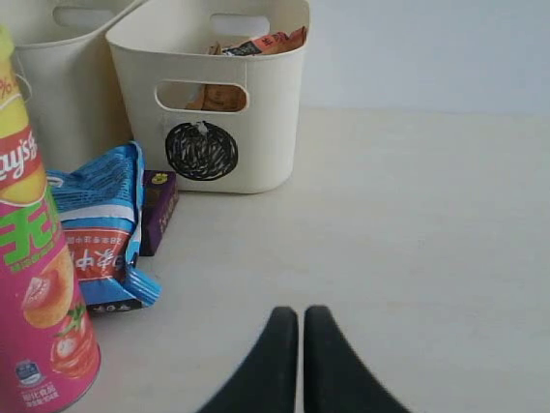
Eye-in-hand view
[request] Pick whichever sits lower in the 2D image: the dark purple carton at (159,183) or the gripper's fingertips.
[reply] The gripper's fingertips.
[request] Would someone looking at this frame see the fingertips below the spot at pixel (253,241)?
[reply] Yes.
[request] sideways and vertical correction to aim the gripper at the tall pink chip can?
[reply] 13.3 cm to the left; 8.8 cm down.
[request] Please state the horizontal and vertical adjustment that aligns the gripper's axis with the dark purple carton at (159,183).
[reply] 12.9 cm to the left; 5.4 cm down.
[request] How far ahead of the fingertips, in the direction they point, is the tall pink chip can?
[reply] 11.0 cm.
